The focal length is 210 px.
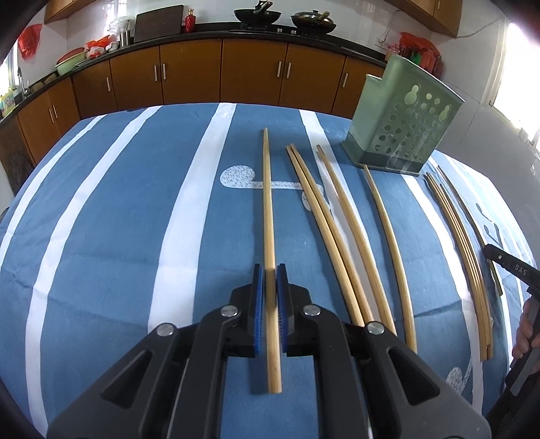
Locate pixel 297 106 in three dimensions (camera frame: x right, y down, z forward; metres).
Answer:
(0.187, -0.757, 1.230)

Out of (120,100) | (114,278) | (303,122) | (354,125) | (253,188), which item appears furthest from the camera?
(120,100)

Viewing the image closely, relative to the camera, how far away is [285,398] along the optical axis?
8.3 centimetres

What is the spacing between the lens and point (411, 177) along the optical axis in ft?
0.802

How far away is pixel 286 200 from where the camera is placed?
177mm

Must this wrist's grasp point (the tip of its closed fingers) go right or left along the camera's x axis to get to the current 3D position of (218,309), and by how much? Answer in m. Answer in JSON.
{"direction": "left", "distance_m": 0.021}

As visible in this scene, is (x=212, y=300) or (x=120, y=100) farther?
(x=120, y=100)

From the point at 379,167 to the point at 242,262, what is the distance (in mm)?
208

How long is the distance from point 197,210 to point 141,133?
17.2 centimetres

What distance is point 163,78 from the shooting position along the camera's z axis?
933 millimetres

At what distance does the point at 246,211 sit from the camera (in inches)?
6.43

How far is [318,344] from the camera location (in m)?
0.060

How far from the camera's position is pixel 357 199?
0.192 metres

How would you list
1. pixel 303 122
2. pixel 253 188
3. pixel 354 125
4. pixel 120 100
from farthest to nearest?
pixel 120 100, pixel 303 122, pixel 354 125, pixel 253 188

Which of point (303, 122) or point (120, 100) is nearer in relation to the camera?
point (303, 122)

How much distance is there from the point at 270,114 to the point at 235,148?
0.367 feet

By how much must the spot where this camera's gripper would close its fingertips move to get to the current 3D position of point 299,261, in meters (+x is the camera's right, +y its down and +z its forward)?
(0.021, -0.006, 0.011)

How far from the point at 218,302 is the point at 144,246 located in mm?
70

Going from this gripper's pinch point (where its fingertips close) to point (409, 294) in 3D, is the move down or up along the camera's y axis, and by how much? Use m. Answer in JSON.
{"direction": "down", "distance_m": 0.022}

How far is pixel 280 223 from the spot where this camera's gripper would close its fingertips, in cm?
4.5

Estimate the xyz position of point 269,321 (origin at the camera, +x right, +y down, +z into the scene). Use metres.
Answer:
(0.000, 0.058, 0.108)

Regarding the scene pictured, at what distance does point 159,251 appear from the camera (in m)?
0.131

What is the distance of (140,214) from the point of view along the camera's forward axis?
14.8 cm

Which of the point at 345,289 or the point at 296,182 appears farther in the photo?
the point at 296,182

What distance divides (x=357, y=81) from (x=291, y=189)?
4.562 ft

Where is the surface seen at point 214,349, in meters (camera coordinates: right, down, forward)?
(-0.018, 0.042, 0.057)

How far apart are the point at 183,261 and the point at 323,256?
0.098 meters
